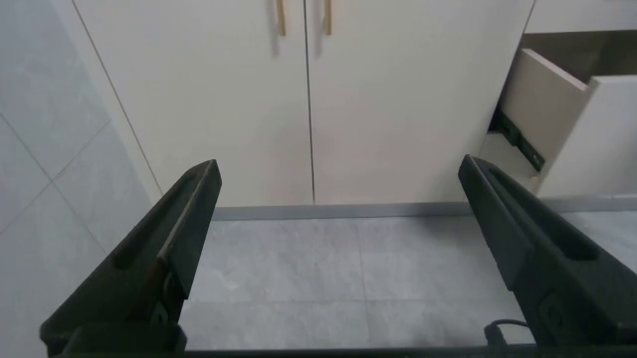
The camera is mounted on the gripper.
Relative to the camera, the surface at [117, 115] sits at a depth of 0.684 metres.
The range from the camera to the surface at [13, 95] is 0.472 metres.
The range from the camera to the cabinet doors at pixel [298, 89] is 0.653 metres.
In this photo, of the surface at [293, 230] and the surface at [243, 342], the one closer to the camera is the surface at [243, 342].
The range from the camera to the surface at [432, 334] is 0.716 metres.
The surface at [349, 47] sits 0.597 metres from the camera.
